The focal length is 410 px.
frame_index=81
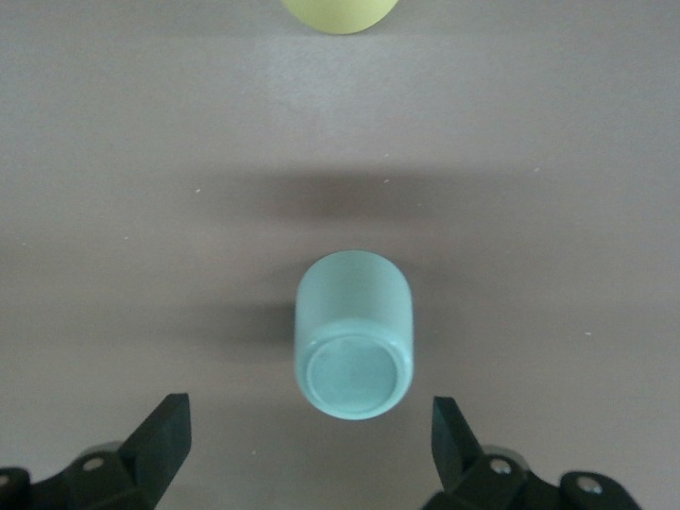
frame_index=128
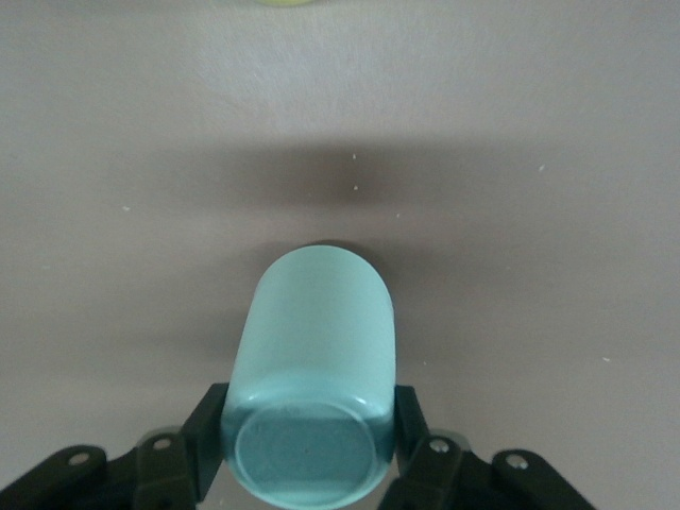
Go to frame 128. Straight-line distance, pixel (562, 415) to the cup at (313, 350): 0.19 m.
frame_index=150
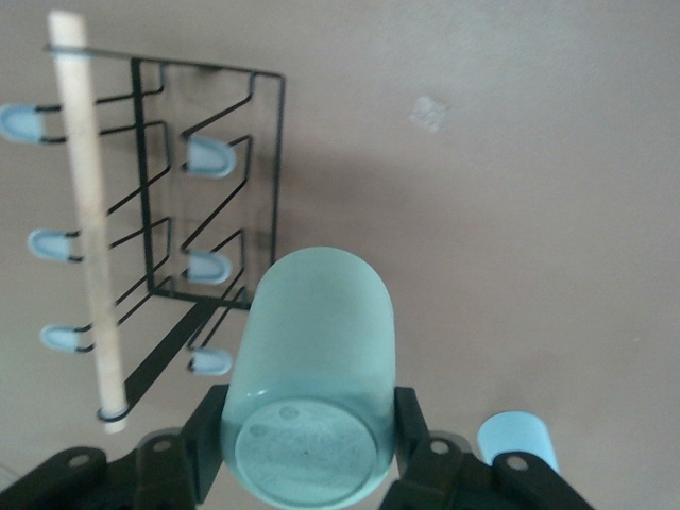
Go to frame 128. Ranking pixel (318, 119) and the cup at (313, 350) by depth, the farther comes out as pixel (318, 119).
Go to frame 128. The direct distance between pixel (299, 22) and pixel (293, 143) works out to 0.05 m.
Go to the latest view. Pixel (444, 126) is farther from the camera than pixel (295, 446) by 0.22 m.
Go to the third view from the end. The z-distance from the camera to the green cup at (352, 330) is 0.19 m.
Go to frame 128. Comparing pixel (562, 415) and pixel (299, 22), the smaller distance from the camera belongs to pixel (299, 22).
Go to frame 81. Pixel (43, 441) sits 0.31 m from the camera.
